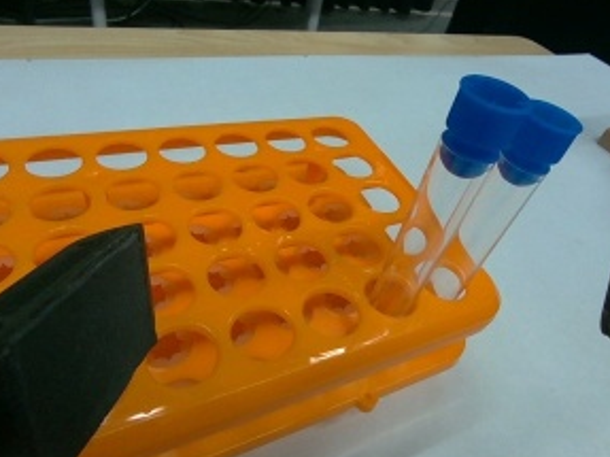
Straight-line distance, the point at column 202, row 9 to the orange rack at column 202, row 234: two hundred three centimetres.
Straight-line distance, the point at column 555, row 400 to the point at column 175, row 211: seventeen centimetres.
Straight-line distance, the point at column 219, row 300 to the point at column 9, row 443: eight centimetres.
